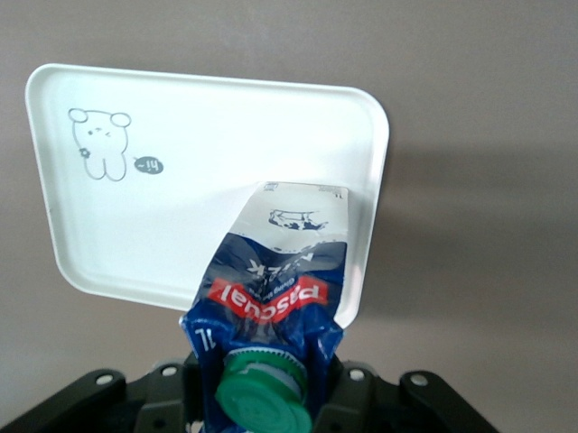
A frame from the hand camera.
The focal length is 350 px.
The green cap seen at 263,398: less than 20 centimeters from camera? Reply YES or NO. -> YES
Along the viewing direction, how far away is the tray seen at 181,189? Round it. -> around 31 centimeters
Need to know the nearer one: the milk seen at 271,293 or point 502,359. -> the milk seen at 271,293
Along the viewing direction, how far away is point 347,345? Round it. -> around 35 centimeters
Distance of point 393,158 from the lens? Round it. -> around 28 centimeters
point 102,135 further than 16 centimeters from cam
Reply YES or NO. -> YES
